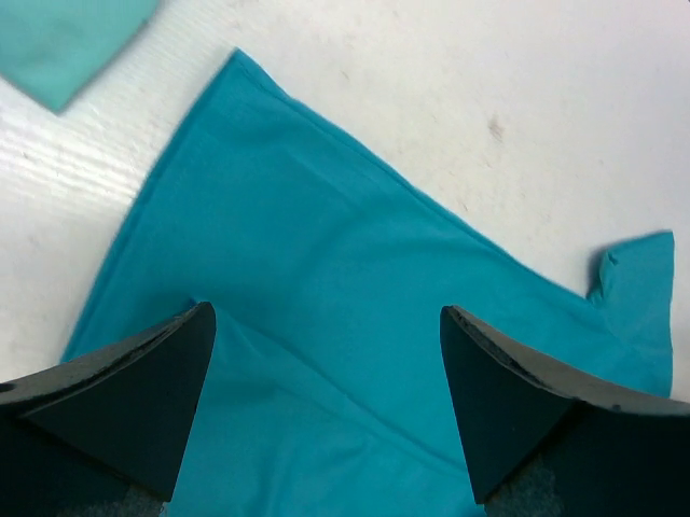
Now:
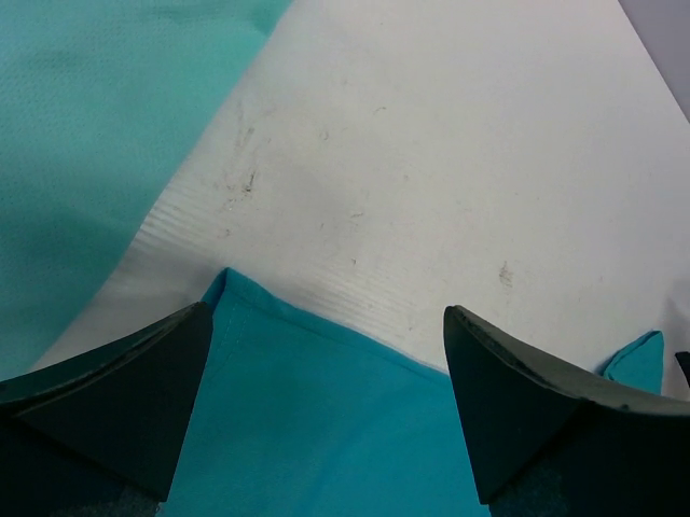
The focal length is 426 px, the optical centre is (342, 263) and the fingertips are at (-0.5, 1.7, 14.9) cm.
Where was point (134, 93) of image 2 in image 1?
out of view
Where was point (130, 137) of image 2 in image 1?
out of view
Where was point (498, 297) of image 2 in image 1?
[488, 148]
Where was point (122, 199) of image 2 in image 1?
out of view
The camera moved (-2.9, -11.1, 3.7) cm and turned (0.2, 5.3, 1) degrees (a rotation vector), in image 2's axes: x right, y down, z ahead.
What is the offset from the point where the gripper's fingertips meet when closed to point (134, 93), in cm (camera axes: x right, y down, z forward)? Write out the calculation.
In image 1: out of view, so can't triangulate
Depth by eye ≈ 13.0 cm
Right of the camera ≈ -6.5 cm
Down from the camera ≈ -5.3 cm
From the fingertips = (right, down, depth) - fingertips = (-6.5, -5.3, 13.0) - (-0.5, 1.7, 14.9) = (-6.0, -7.0, -1.9) cm
Would closing now pinch that exact spot? no
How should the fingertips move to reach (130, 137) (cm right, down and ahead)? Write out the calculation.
In image 1: out of view, so can't triangulate
Depth by eye ≈ 13.4 cm
Right of the camera = (x - centre x) · depth / focal length = (130 - 342) · 13.4 / 426 = -6.7 cm
Down from the camera = (y - centre y) · depth / focal length = (137 - 263) · 13.4 / 426 = -4.0 cm
From the fingertips = (right, down, depth) - fingertips = (-6.7, -4.0, 13.4) - (-0.5, 1.7, 14.9) = (-6.2, -5.7, -1.5) cm
Would closing now pinch that exact spot? no
